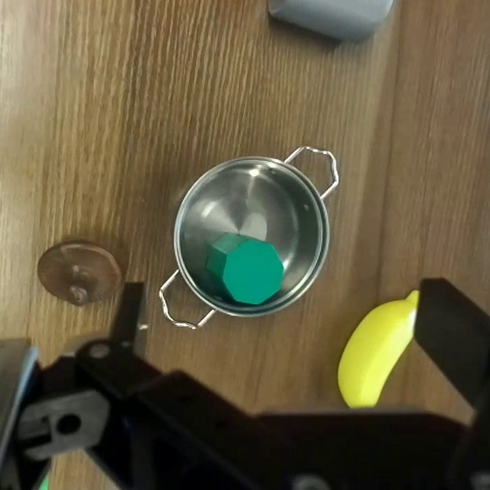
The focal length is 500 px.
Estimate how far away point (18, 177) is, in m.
0.30
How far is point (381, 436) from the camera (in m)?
0.09
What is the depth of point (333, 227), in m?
0.35
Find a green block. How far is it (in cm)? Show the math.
Pixel: (243, 263)
Edge pixels: (206, 262), (282, 277)
Size in the image = sqrt((282 - 206)^2 + (277 - 262)^2) = 77 px
Actual size ≈ 4.8 cm
Distance from the camera = focal length * actual size / size in the image = 500 * 4.8 / 77 = 31.2 cm
